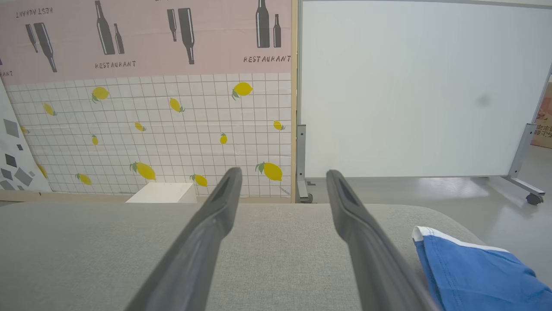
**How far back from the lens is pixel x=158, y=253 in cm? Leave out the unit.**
32.4

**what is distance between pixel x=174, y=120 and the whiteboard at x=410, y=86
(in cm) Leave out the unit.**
101.4

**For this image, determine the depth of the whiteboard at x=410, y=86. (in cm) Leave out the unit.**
92.4

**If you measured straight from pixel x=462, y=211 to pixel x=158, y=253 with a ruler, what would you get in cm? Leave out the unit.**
123.6

